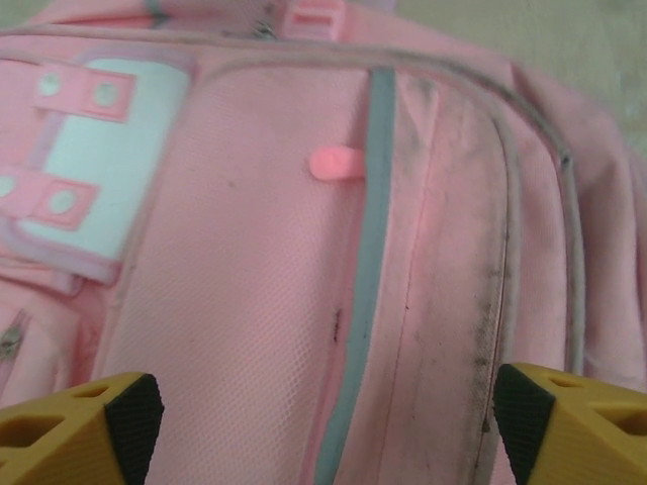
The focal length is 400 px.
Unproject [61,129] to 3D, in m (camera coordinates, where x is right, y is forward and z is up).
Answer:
(-0.136, 0.205, 0.059)

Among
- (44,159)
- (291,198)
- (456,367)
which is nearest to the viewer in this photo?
(456,367)

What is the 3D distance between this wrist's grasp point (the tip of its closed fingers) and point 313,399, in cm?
4.9

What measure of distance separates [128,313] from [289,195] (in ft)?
0.269

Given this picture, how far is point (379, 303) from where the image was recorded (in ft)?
0.456

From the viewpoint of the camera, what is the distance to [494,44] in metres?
0.243

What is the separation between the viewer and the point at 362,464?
131mm

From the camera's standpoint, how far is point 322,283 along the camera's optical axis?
0.148 meters

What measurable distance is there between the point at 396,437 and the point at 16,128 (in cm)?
24.4

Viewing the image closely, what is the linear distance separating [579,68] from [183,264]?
243 millimetres

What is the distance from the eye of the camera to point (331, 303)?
0.145 meters

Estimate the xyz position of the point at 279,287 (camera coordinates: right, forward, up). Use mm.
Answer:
(-15, 150, -17)

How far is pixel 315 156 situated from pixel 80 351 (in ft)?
0.431

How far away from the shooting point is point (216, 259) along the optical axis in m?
0.159

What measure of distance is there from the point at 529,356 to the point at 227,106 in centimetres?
15.7

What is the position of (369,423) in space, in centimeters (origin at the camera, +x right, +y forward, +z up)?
(1.7, 13.2, -6.1)

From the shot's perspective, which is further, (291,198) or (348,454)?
(291,198)

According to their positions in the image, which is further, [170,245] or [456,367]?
[170,245]

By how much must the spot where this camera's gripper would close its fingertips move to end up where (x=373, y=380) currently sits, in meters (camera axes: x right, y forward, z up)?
(0.016, 0.041, -0.012)

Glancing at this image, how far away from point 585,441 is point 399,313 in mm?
78

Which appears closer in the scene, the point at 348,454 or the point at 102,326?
the point at 348,454

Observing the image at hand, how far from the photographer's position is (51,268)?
7.07 inches

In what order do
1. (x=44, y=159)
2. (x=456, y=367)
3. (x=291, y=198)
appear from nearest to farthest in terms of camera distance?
(x=456, y=367) < (x=291, y=198) < (x=44, y=159)

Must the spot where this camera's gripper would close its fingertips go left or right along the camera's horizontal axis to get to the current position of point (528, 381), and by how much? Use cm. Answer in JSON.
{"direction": "right", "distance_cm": 4.0}

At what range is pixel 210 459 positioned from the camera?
13.8cm

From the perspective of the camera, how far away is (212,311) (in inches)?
6.03

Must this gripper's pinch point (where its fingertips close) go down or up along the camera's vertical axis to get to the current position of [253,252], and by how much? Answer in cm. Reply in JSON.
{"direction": "up", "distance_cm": 3.1}
